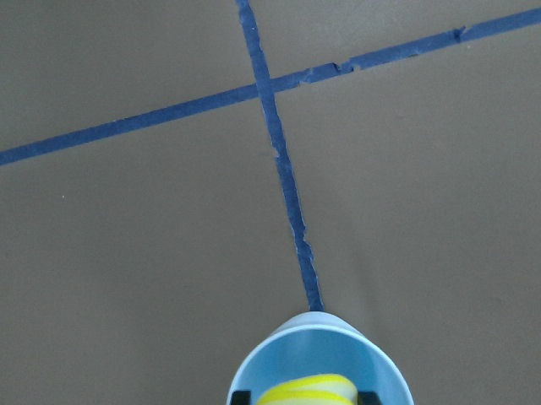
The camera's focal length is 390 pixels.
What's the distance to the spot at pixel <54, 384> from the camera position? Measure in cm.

In camera coordinates, the spot at pixel <54, 384> has a depth of 25.6 centimetres.

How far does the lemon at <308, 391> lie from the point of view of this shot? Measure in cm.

From the lens, the lemon at <308, 391> is about 15.4 centimetres away.

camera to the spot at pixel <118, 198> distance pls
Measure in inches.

In camera coordinates, the spot at pixel <118, 198> has a depth of 10.3 inches.

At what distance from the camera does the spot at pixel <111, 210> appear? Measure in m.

In this image, the depth of the spot at pixel <111, 210> is roughly 0.262 metres.

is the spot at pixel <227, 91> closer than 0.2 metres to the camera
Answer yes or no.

No

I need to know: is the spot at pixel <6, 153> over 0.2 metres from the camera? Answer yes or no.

Yes

